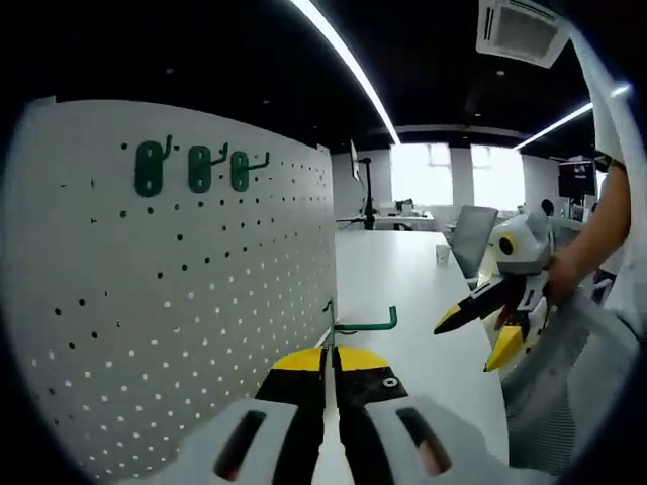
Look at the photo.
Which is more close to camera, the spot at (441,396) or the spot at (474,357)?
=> The spot at (441,396) is nearer the lens.
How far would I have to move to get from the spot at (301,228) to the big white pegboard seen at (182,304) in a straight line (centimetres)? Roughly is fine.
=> Roughly 21 cm in a straight line.
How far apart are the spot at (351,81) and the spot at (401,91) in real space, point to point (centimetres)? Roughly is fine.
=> Straight line: 96 cm.
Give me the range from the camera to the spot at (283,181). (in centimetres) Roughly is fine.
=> It's 28 cm away.
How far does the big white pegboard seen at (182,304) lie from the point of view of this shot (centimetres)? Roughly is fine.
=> 15 cm from the camera.
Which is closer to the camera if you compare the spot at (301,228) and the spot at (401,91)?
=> I'd say the spot at (301,228).
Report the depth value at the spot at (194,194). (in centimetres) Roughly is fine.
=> It's about 16 cm away.
